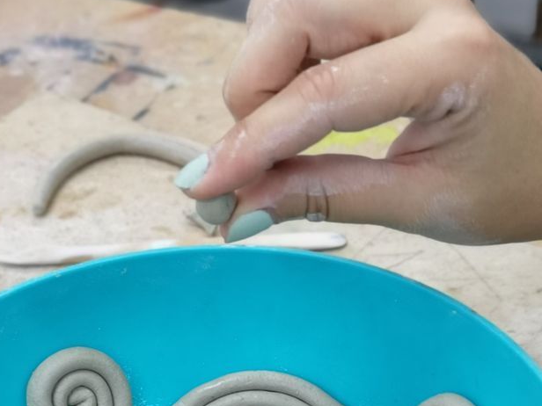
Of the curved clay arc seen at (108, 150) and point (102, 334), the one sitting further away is the curved clay arc seen at (108, 150).
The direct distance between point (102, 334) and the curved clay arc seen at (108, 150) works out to 0.177 metres.
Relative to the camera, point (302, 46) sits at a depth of 0.502 metres.
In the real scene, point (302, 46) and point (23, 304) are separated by 0.146 metres, point to point.
